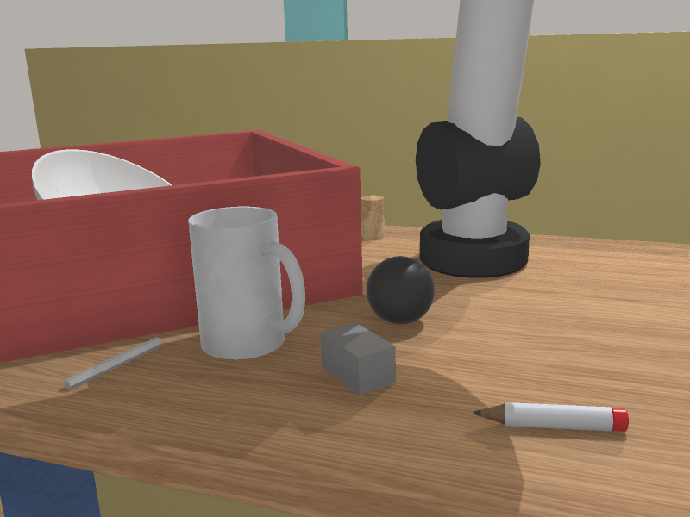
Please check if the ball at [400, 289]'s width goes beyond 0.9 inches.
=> Yep
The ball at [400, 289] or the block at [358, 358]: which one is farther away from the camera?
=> ball
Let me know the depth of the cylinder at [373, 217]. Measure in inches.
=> 32.0
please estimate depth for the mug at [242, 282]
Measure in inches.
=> 20.2
